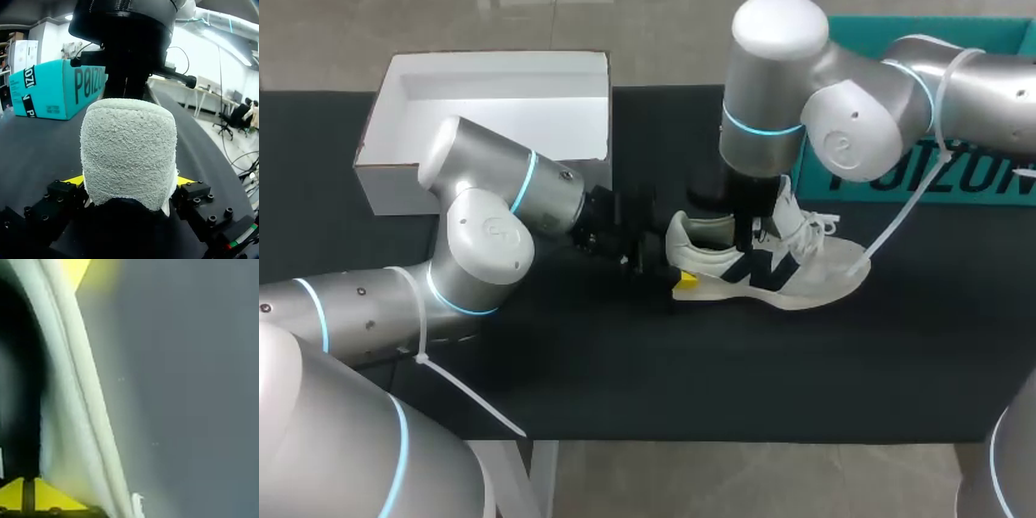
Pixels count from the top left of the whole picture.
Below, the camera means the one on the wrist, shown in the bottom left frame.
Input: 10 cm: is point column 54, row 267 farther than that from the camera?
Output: No.
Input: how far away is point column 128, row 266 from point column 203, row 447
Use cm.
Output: 12.2
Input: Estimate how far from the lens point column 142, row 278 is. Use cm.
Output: 16.2
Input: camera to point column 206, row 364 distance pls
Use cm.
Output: 18.1
